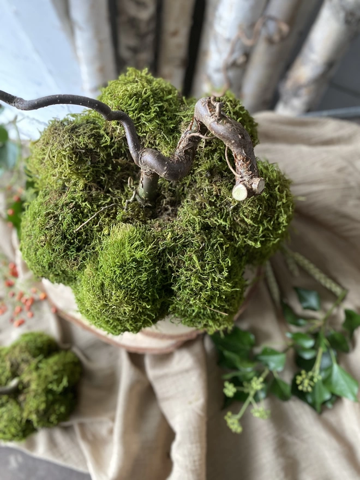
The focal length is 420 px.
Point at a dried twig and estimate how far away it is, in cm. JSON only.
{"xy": [94, 216], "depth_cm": 37.5}
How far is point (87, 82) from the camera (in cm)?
73.8
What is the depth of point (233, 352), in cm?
53.1
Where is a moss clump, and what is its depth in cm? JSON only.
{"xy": [148, 237], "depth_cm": 36.7}
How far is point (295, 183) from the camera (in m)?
0.560
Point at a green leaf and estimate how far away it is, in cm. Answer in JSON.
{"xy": [234, 340], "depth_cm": 53.2}
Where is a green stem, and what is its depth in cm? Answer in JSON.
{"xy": [318, 360], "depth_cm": 52.6}
